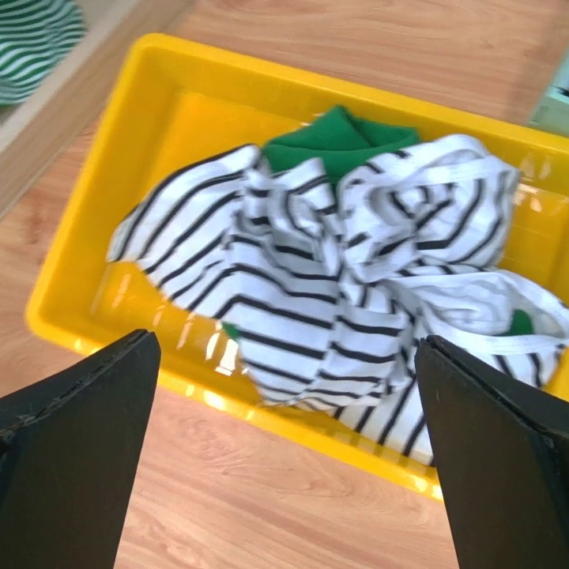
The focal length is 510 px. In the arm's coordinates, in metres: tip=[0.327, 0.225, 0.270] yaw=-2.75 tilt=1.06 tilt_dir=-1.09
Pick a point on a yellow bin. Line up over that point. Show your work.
Yellow bin: pixel (178, 130)
Where the gripper would land: (328, 357)
Offset right in the picture: about -0.135 m
Offset up in the picture: about 0.200 m
Picture right, in the arm's axes = (cos(yaw), sin(yaw)) = (cos(-2.75), sin(-2.75)) = (-0.924, -0.382)
Picture up, in the arm's axes = (-sin(yaw), cos(yaw)) = (0.382, -0.924)
Move = offset right * picture right + offset up * picture up = -0.135 * (-0.924, -0.382) + 0.200 * (0.382, -0.924) = (0.201, -0.133) m
Goal = tip + move = (0.327, 0.225) + (0.201, -0.133) = (0.528, 0.092) m
Length of the move = sqrt(0.201^2 + (-0.133)^2) = 0.241 m
Lined up before moving (within 0.02 m)? 0.241 >= 0.02, so no
